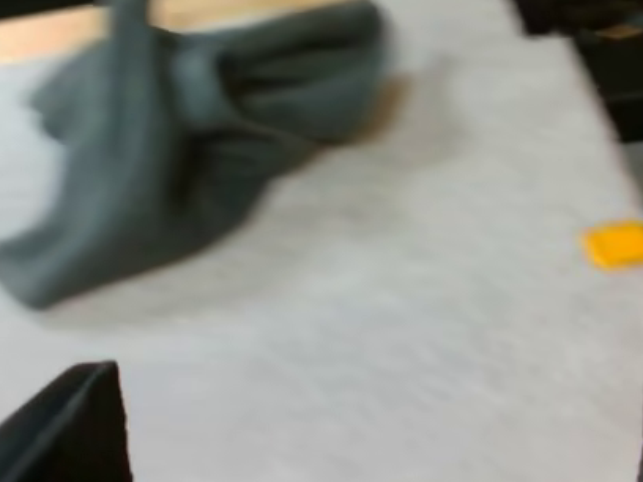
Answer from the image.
Which of the spot at pixel (369,227) and the spot at pixel (204,422) is at the front, depth-wise?
A. the spot at pixel (369,227)
B. the spot at pixel (204,422)
B

If you stretched a string from the spot at pixel (204,422) straight to the spot at pixel (497,95), how long would it be?
A. 298 millimetres
B. 165 millimetres
A

How much distance separates the camera from the spot at pixel (497,95)?
A. 308 millimetres
B. 642 millimetres
B

The spot at pixel (317,0) further away than the spot at pixel (377,52)?
A. No
B. Yes
B

depth of the spot at pixel (251,11)
A. 288 millimetres
B. 1152 millimetres
C. 726 millimetres
D. 457 millimetres
C

